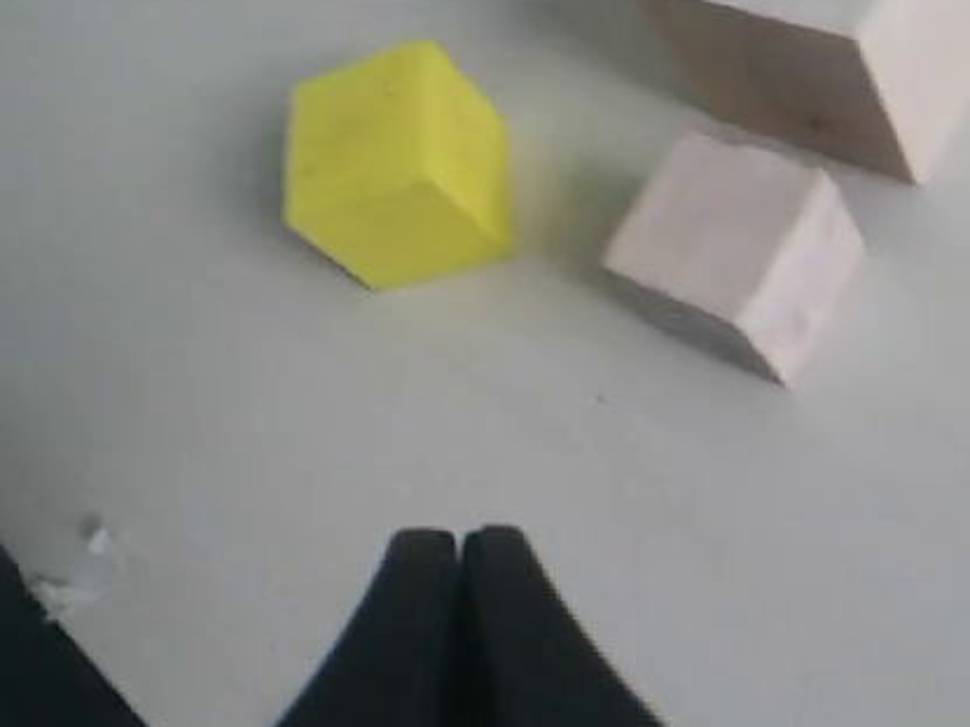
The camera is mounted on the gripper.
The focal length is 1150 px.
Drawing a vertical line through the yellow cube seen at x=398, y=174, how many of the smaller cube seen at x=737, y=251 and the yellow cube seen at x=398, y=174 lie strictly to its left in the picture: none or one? None
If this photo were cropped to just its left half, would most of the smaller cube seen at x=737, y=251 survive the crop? No
